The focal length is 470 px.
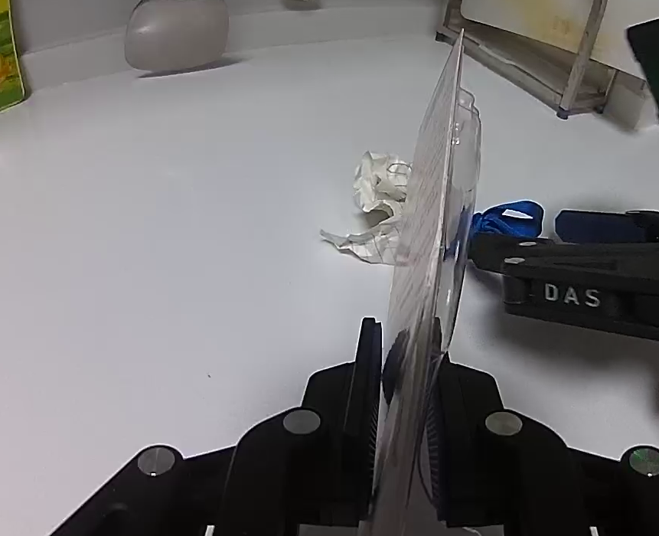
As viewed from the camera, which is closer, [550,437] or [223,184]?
[550,437]

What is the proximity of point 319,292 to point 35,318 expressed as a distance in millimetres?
152

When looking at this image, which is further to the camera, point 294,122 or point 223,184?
point 294,122

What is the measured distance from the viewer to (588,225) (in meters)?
0.227

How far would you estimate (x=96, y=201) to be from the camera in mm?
273

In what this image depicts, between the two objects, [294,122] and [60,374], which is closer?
[60,374]

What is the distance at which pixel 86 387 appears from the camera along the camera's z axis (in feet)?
0.615

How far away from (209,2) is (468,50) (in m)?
0.317

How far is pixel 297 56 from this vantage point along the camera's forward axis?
0.453 m

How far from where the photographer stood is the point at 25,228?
9.85 inches

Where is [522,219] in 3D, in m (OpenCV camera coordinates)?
(0.104, -0.025, 0.239)

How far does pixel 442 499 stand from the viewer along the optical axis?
72 millimetres

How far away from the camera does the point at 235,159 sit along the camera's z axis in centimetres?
31.4

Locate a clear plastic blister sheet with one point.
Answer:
(432, 192)

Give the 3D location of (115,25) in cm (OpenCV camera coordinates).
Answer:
(-21.6, -22.1, 37.4)

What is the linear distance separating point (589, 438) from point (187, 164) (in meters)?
0.290

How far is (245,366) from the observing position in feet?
0.672

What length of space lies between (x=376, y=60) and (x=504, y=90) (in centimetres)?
14.2
